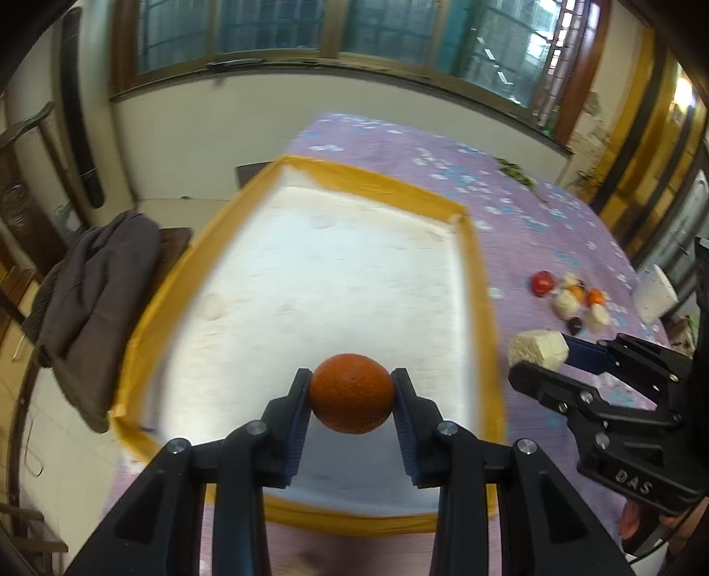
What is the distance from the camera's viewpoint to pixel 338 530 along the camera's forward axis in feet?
0.314

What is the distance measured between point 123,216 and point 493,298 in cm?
87.6

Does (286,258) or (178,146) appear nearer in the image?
(286,258)

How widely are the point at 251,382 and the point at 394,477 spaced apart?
111mm

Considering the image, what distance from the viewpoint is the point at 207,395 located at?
15.3cm

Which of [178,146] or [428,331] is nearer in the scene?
[428,331]

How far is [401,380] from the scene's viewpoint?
108 millimetres

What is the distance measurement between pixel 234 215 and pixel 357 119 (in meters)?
0.518

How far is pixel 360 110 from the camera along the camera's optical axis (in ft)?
3.416

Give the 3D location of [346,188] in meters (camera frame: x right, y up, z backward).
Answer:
(-0.004, 0.137, -0.301)

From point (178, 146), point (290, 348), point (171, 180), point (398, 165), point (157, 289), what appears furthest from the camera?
point (171, 180)

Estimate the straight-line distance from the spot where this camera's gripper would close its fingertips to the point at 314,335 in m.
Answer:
0.072

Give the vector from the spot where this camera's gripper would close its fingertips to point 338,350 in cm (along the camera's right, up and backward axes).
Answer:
(-0.8, 0.3, -6.3)

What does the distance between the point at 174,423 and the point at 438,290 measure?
0.803 feet

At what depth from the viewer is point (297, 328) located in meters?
0.198

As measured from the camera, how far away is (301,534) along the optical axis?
0.390 ft

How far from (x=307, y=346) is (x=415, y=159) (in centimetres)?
42.0

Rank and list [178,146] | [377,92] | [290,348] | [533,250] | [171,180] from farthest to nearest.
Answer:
[171,180] → [178,146] → [377,92] → [533,250] → [290,348]

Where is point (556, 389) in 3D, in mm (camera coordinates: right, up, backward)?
(101, -41, -100)

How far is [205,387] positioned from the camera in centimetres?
15.6

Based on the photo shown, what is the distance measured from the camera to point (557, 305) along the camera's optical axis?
0.852 ft

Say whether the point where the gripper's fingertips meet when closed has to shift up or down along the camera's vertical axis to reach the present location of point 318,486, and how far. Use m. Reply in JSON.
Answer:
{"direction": "down", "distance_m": 0.073}

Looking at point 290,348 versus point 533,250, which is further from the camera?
point 533,250

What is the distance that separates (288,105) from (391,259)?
1.237 metres

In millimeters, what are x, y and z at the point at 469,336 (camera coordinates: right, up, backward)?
(102, -27, -217)

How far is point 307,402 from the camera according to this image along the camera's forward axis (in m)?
0.104

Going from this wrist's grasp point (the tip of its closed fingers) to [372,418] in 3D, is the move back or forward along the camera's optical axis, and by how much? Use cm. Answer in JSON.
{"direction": "back", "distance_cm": 2.8}
